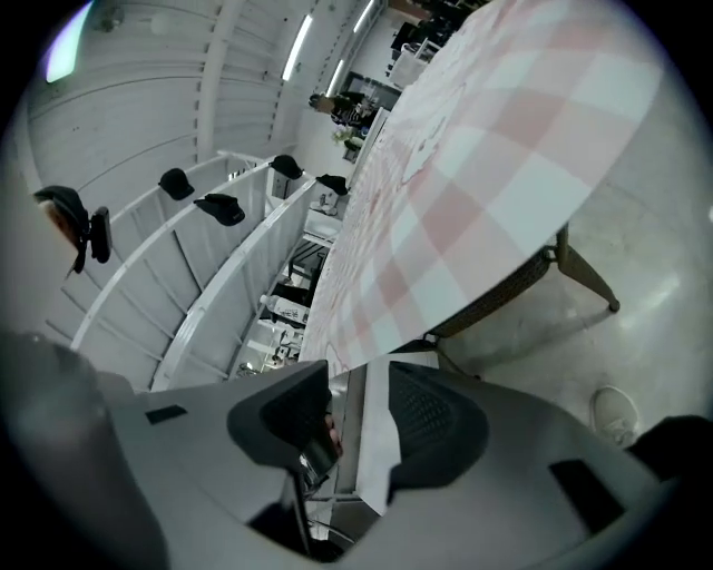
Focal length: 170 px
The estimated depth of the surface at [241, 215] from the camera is 653 mm.
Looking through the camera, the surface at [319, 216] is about 1644 mm away.
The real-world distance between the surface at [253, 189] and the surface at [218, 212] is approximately 623 mm.
